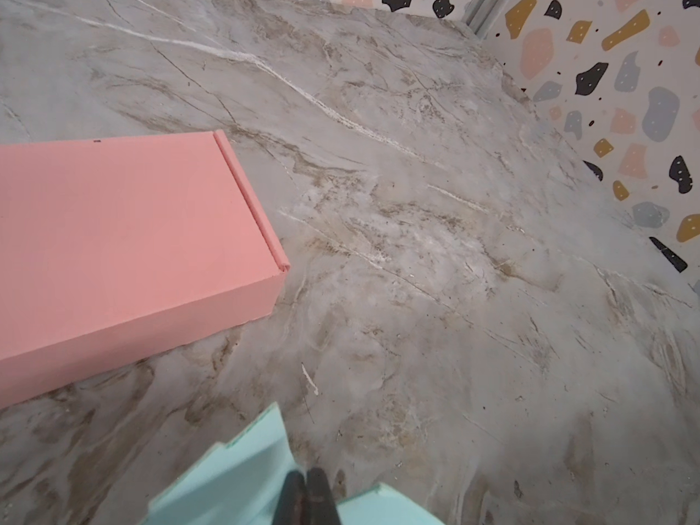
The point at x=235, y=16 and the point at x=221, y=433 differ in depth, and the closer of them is the point at x=221, y=433.
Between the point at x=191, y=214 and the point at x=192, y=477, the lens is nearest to the point at x=192, y=477.
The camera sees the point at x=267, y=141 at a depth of 30.1 centimetres.
